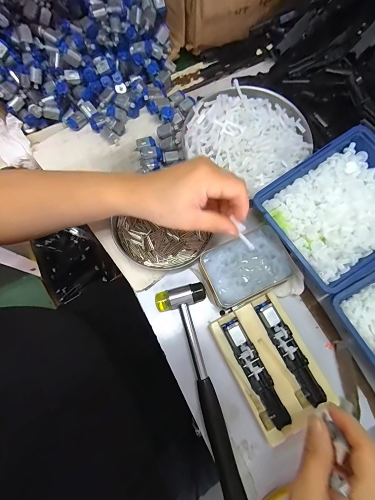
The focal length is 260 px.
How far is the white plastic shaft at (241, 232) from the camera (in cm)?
26.6
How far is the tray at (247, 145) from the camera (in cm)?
37.6
